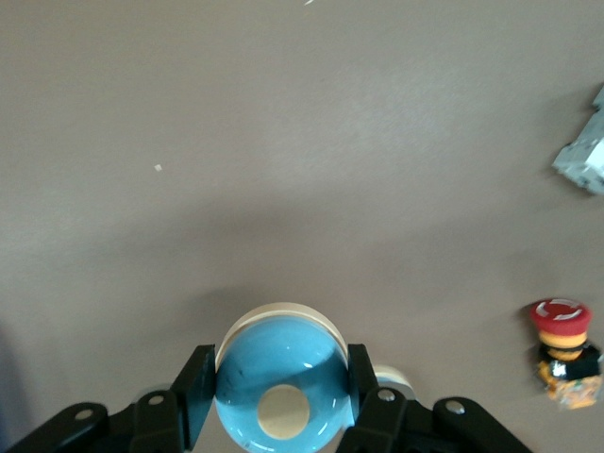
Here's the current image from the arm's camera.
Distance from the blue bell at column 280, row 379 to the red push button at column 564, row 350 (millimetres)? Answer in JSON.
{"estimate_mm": 249}
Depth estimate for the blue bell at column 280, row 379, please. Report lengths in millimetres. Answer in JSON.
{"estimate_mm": 133}
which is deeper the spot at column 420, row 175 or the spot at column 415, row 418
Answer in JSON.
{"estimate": "spot at column 420, row 175"}
